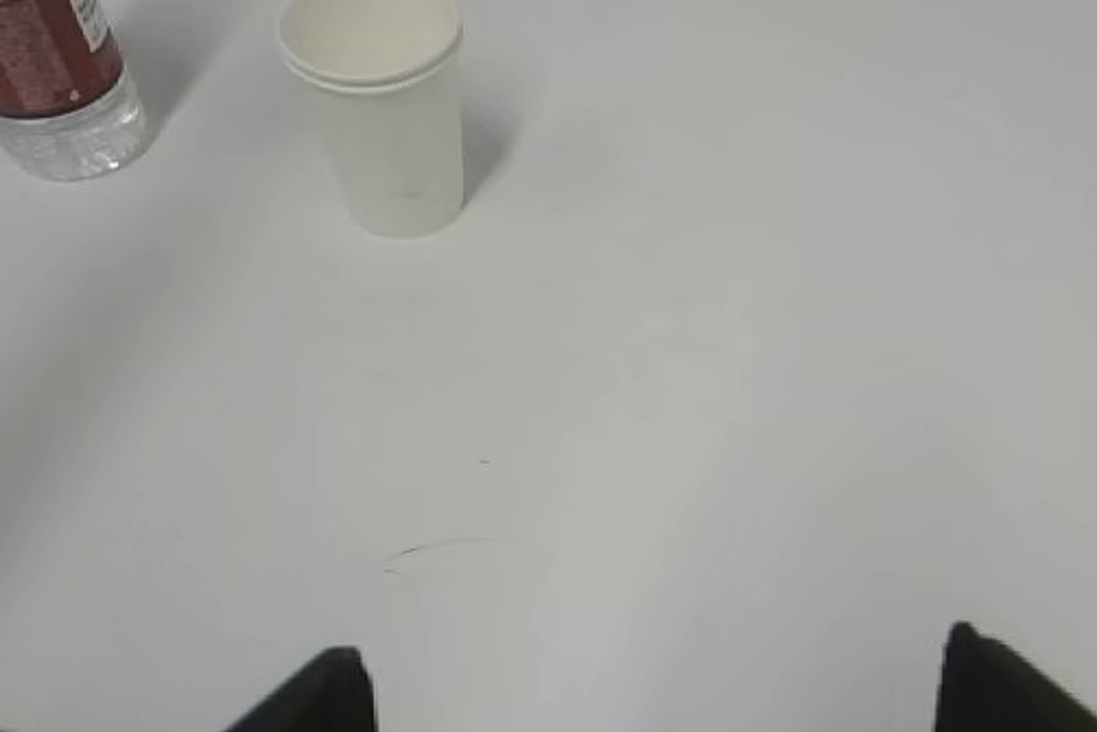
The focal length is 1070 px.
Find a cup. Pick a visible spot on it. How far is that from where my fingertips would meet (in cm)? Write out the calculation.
Where the fingertips would meet: pixel (658, 709), depth ≈ 12.1 cm
Cup: pixel (383, 112), depth ≈ 42.0 cm
Forward = object depth - fingertip depth = 42.0 - 12.1 = 29.9 cm
Right of the fingertips ≈ -11.0 cm
Down from the fingertips ≈ -17.0 cm
Total distance = √(forward² + right² + down²) = √(29.9² + (-11.0)² + (-17.0)²) = 36.1 cm
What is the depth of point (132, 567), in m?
0.381
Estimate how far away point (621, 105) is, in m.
0.545
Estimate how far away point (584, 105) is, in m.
0.543
